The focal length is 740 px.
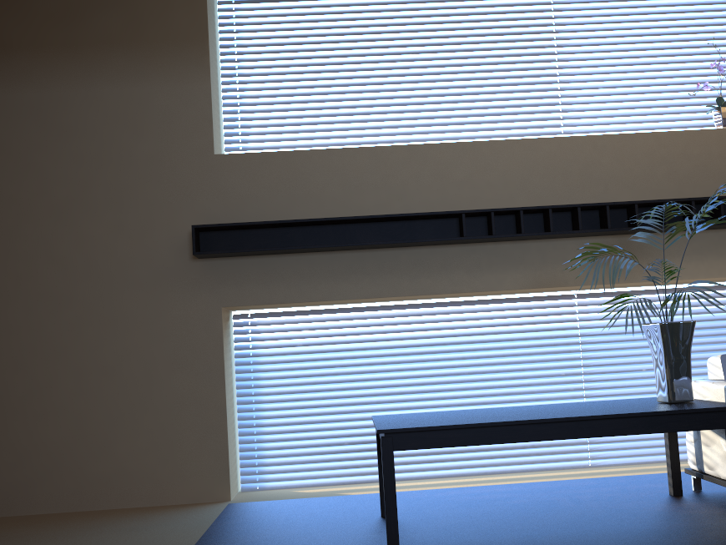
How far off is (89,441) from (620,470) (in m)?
3.91

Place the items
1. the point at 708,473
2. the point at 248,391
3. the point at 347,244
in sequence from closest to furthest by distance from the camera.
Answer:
the point at 708,473 < the point at 347,244 < the point at 248,391

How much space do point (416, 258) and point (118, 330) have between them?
224cm

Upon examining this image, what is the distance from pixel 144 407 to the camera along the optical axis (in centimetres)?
533

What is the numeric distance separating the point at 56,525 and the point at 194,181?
2547 mm

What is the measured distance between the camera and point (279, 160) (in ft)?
18.2

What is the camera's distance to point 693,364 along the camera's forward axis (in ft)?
19.0

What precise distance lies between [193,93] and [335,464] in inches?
118

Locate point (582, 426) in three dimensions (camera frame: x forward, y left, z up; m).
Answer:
(3.74, -1.12, -0.79)

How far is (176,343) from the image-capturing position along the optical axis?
5390 millimetres

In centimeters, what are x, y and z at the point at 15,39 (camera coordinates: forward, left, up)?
(563, 258, 173)

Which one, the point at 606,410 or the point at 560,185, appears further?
the point at 560,185

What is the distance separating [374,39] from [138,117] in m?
1.95

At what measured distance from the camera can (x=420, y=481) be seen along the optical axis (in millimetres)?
5570

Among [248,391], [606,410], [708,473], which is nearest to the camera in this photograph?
[606,410]

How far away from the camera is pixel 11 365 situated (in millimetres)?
5351

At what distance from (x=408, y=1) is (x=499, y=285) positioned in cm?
245

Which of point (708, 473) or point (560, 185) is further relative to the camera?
point (560, 185)

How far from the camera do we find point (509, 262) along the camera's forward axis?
550 cm

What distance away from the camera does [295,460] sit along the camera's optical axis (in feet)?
18.6

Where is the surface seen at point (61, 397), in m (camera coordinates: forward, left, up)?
(5.33, 2.17, -0.90)

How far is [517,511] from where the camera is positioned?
433 cm

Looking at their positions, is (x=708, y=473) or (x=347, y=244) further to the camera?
(x=347, y=244)
